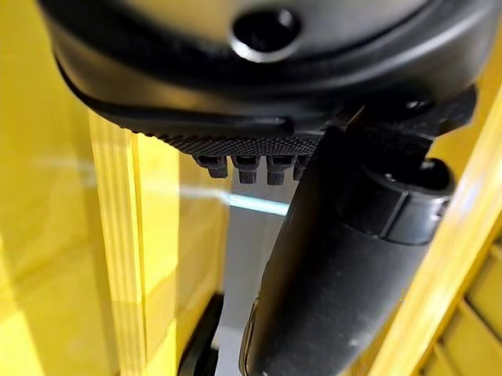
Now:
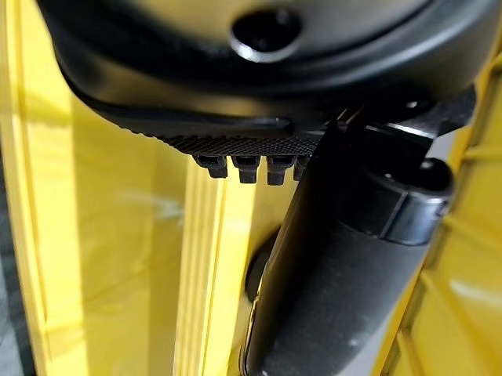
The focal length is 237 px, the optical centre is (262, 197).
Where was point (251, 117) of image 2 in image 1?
on the gripper
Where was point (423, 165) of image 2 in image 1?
on the gripper
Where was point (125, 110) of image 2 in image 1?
on the gripper
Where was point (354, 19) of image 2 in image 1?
on the gripper
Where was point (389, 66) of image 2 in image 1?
on the gripper
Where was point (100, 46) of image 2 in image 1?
on the gripper
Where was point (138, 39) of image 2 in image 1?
on the gripper
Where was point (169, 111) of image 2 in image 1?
on the gripper
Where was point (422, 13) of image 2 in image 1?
on the gripper
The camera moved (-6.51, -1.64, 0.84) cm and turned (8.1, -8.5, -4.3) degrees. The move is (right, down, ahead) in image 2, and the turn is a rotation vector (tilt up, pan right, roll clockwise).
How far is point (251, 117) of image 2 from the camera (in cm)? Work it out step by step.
Match in image 1: it moves with the camera, so can't triangulate
Depth ≈ 6.2 cm
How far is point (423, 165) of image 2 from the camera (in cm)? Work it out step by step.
Match in image 1: it moves with the camera, so can't triangulate
Depth ≈ 6.4 cm
